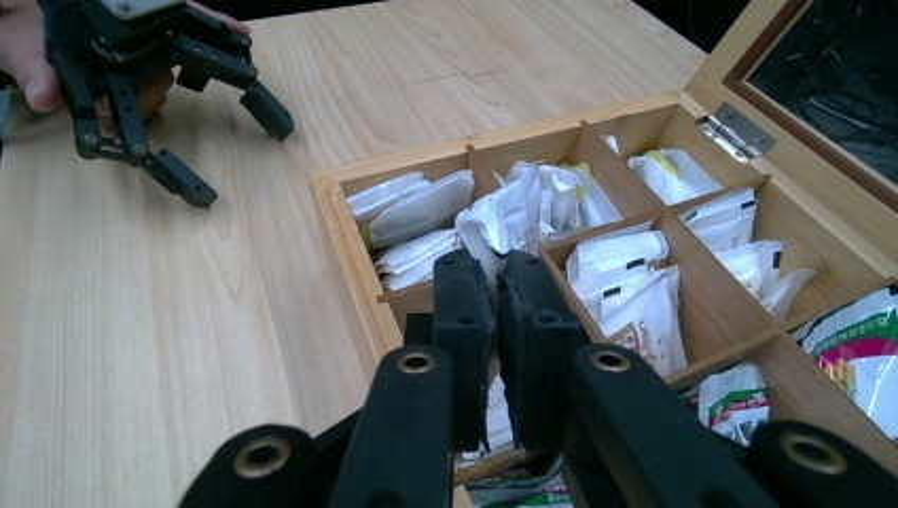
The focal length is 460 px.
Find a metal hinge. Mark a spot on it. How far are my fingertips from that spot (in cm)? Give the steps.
Where the fingertips would meet: at (484, 280), depth ≈ 11.2 cm
Metal hinge: at (727, 125), depth ≈ 26.1 cm
Forward = object depth - fingertip depth = 26.1 - 11.2 = 14.9 cm
Right of the fingertips ≈ 15.0 cm
Down from the fingertips ≈ -7.9 cm
Distance = sqrt(forward^2 + right^2 + down^2) = sqrt(14.9^2 + 15.0^2 + (-7.9)^2) = 22.6 cm
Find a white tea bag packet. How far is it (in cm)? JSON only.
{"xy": [422, 210], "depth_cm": 22.6}
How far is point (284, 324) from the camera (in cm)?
25.0
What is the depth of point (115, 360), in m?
0.232
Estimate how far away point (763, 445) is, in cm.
5.4
